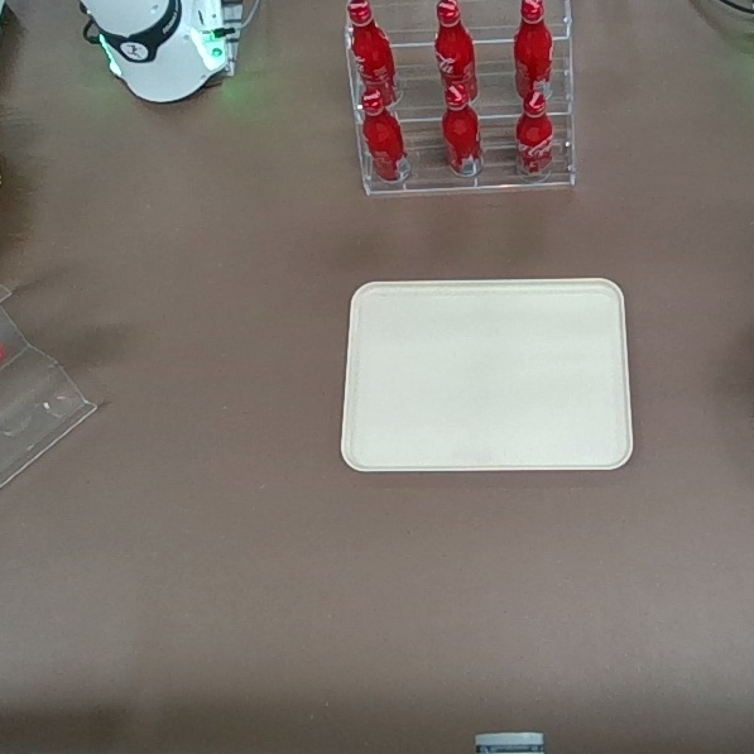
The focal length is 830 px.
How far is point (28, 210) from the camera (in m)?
1.25
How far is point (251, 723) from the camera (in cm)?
96.2
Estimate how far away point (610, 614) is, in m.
0.99
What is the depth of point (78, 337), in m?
1.16
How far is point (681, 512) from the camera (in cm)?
103.4
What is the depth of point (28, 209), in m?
1.25
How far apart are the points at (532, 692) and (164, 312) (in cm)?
70.1
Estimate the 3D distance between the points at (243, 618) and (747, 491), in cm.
63.8
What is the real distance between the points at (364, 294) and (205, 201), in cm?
29.6
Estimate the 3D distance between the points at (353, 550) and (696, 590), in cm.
42.1
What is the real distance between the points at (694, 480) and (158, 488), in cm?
68.7
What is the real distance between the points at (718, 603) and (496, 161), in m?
0.68
